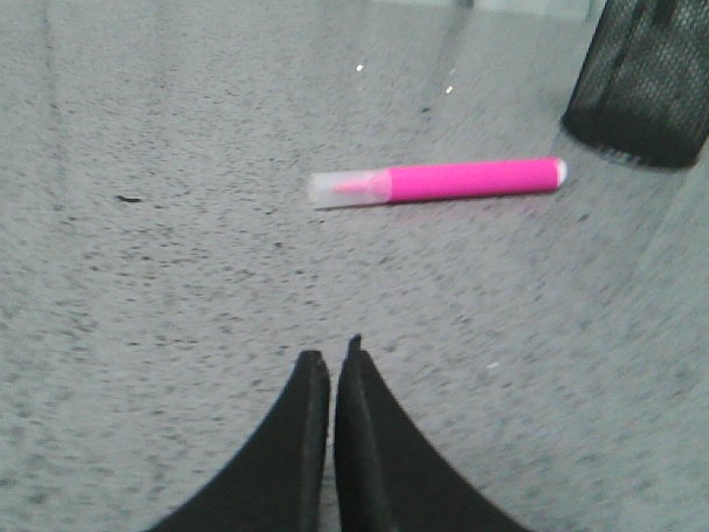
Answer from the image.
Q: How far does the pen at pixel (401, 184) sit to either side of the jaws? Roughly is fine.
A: 3 cm right
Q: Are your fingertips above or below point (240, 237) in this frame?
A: below
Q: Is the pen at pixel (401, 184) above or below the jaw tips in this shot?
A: above
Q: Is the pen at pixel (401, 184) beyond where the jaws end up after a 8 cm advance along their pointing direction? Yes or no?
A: yes
